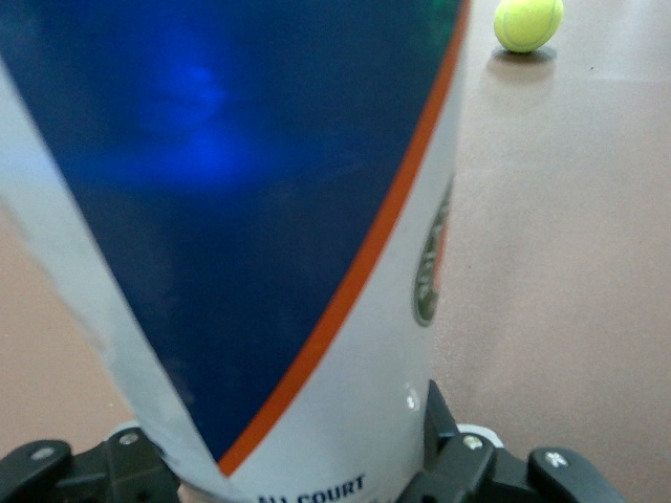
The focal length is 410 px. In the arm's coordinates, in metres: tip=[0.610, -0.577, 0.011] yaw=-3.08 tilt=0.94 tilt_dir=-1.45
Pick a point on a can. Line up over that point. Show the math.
Can: pixel (226, 172)
Going straight down, the gripper lands at: (317, 422)
Offset right in the image ≈ 0.007 m, after correcting for the viewing angle (in raw pixels, the point is left of the landing spot)
Offset up in the image ≈ -0.033 m, after correcting for the viewing angle (in raw pixels, the point is above the landing spot)
Image right, in the arm's axes = (cos(yaw), sin(yaw)) = (cos(-3.08), sin(-3.08)) = (-0.998, -0.062)
Image up, in the arm's axes = (-sin(yaw), cos(yaw)) = (0.062, -0.998)
Move = offset right × image right + offset up × image up = 0.007 × (-0.998, -0.062) + (-0.033) × (0.062, -0.998) = (-0.009, 0.033) m
Goal = tip + move = (0.610, -0.577) + (-0.009, 0.033) = (0.601, -0.544) m
Distance to move = √((-0.009)² + 0.033²) = 0.034 m
Lined up before the move (within 0.02 m)? 0.034 ≥ 0.02, so no
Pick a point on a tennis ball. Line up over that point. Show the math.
Tennis ball: pixel (525, 23)
Going straight down, the gripper lands at: (317, 422)
Offset right in the image ≈ 0.215 m
Offset up in the image ≈ 0.388 m
Image right, in the arm's axes = (cos(yaw), sin(yaw)) = (cos(-3.08), sin(-3.08)) = (-0.998, -0.062)
Image up, in the arm's axes = (-sin(yaw), cos(yaw)) = (0.062, -0.998)
Move = offset right × image right + offset up × image up = 0.215 × (-0.998, -0.062) + 0.388 × (0.062, -0.998) = (-0.191, -0.401) m
Goal = tip + move = (0.610, -0.577) + (-0.191, -0.401) = (0.419, -0.978) m
Distance to move = √((-0.191)² + (-0.401)²) = 0.444 m
Lined up before the move (within 0.02 m)? 0.444 ≥ 0.02, so no
